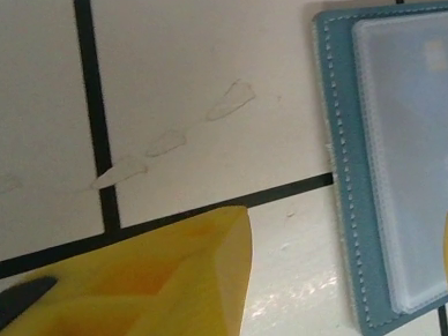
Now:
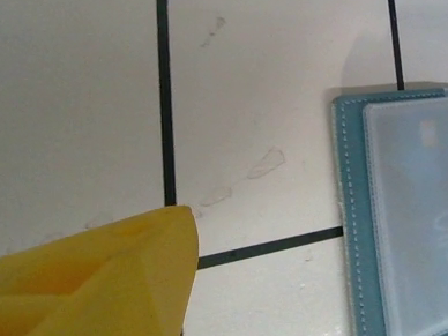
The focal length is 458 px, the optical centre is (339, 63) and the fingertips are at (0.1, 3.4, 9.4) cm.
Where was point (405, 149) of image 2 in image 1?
[407, 76]
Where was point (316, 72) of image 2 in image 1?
out of view
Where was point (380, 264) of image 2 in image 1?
[380, 216]
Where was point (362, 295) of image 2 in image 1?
[360, 252]
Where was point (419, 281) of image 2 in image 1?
[428, 231]
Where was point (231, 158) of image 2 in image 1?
[182, 96]
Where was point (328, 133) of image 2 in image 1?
[309, 59]
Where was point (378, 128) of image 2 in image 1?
[372, 51]
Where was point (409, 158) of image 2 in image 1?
[412, 87]
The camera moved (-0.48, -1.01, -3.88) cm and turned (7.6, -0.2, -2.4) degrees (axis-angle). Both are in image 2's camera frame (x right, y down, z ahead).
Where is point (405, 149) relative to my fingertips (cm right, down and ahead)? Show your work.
Match in image 1: (407, 76)
Lens distortion: small
With the camera's turn undone = (407, 76) rotated by (-7.6, 0.2, 2.4) degrees = (408, 140)
Shift in y = 140 - 149 = -9 px, too small to triangulate
Depth: about 18.8 cm
Right of the camera = (x - centre x) * depth / focal length = (405 - 339) * 18.8 / 458 = 2.7 cm
Down from the camera = (y - centre y) * depth / focal length = (149 - 63) * 18.8 / 458 = 3.5 cm
Offset = (right, down, depth) - fingertips = (2.7, 3.5, 18.8) - (0.1, 3.4, 9.4) = (2.6, 0.1, 9.4) cm
Would closing now pinch that exact spot? no
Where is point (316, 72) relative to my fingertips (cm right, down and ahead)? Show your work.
Match in image 1: out of view, so can't triangulate
Depth: about 18.3 cm
Right of the camera = (x - centre x) * depth / focal length = (316 - 339) * 18.3 / 458 = -0.9 cm
Down from the camera = (y - centre y) * depth / focal length = (72 - 63) * 18.3 / 458 = 0.4 cm
Offset = (right, down, depth) - fingertips = (-0.9, 0.4, 18.3) - (0.1, 3.4, 9.4) = (-1.0, -3.0, 8.9) cm
Would closing now pinch that exact spot? no
